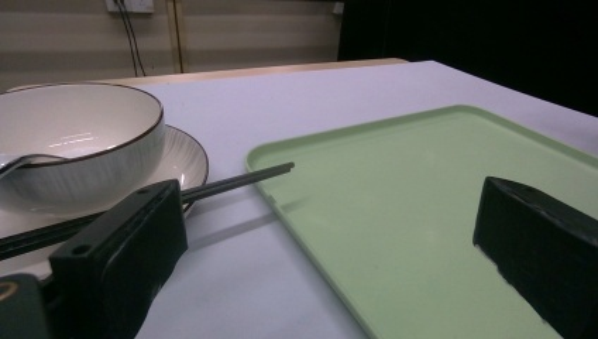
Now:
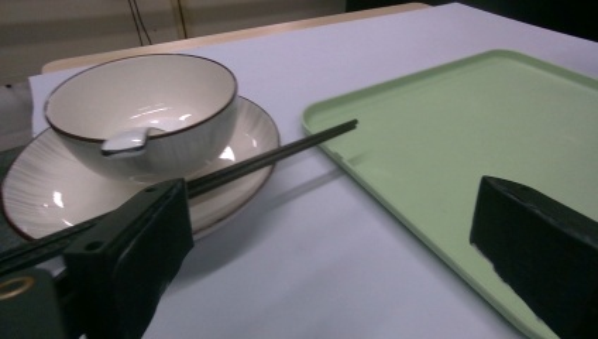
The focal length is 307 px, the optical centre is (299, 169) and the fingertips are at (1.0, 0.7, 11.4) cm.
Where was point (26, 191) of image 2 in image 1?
out of view
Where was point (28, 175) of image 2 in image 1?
out of view
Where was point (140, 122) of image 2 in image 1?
[62, 150]
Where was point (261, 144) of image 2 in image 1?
[191, 182]
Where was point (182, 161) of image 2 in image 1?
[78, 194]
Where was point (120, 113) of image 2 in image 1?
[41, 140]
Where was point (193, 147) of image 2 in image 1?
[93, 179]
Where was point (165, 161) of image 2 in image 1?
[56, 192]
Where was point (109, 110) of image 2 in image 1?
[26, 136]
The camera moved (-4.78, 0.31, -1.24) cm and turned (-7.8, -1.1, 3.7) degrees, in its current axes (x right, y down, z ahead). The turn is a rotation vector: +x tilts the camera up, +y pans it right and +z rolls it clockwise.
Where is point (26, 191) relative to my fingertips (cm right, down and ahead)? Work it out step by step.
Match in image 1: out of view, so can't triangulate
Depth by eye ≈ 19.7 cm
Right of the camera ≈ -17.7 cm
Down from the camera ≈ 1.4 cm
Offset = (right, down, depth) − fingertips = (-17.7, 1.4, 19.7) − (1.0, 0.7, 11.4) = (-18.7, 0.7, 8.3) cm
Between the fingers? no
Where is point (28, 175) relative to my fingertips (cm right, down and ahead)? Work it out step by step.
Match in image 1: out of view, so can't triangulate
Depth by eye ≈ 20.5 cm
Right of the camera ≈ -18.3 cm
Down from the camera ≈ 0.4 cm
Offset = (right, down, depth) − fingertips = (-18.3, 0.4, 20.5) − (1.0, 0.7, 11.4) = (-19.3, -0.3, 9.1) cm
Between the fingers? no
